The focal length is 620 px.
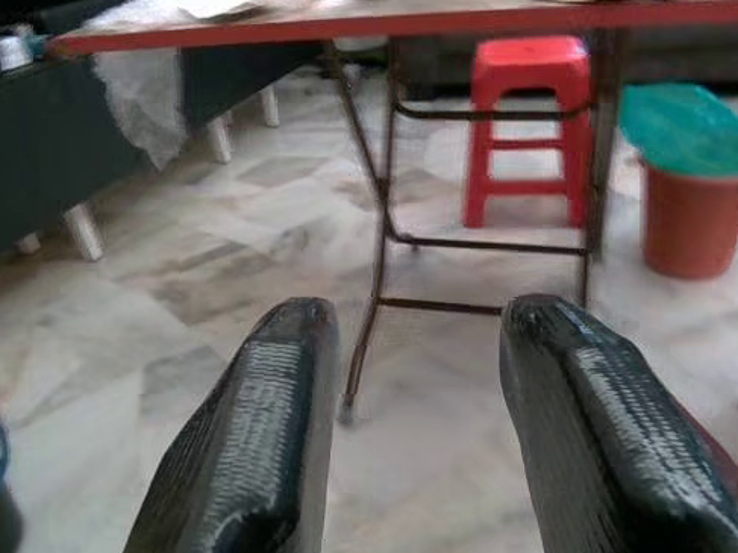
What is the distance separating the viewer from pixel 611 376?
69mm

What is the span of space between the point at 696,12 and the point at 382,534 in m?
0.788

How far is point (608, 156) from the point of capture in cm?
102.3

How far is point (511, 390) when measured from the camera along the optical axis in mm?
100

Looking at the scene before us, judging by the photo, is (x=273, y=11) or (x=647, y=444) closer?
(x=647, y=444)

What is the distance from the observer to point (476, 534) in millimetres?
918

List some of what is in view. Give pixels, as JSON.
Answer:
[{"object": "orange bin", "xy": [699, 174]}]

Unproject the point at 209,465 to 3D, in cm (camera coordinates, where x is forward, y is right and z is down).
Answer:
(5.9, -1.5, 1.8)

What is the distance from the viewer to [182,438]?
0.066 meters

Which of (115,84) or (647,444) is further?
(115,84)

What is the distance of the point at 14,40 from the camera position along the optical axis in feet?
4.542

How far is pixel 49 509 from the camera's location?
104.7cm

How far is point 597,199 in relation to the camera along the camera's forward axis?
3.458 feet

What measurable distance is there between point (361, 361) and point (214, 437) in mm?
1104

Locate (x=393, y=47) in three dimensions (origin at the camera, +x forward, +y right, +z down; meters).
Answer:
(1.115, 0.044, -0.416)

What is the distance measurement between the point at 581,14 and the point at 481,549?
0.723 metres

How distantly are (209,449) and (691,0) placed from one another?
60.2 cm
